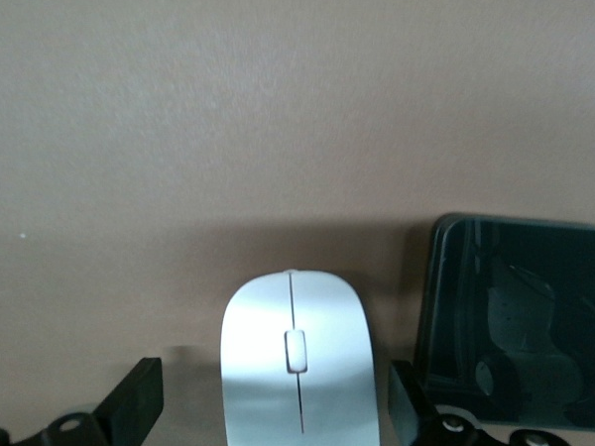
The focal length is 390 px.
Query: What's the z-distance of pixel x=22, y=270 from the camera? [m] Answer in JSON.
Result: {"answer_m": 0.158}
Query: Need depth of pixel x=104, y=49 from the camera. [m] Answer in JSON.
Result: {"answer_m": 0.147}
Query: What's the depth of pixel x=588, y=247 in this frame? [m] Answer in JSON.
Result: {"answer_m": 0.148}
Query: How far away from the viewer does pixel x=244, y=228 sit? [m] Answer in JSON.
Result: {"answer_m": 0.158}
